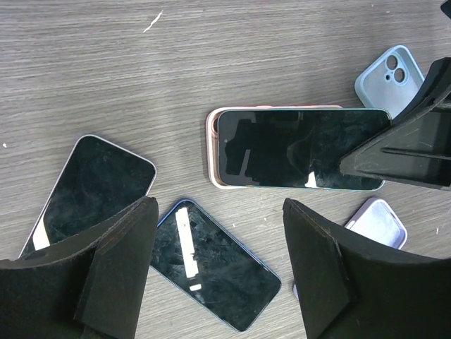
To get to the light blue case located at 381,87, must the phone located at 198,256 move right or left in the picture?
right
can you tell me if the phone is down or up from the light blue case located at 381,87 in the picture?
down
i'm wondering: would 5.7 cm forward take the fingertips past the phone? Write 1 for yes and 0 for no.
1
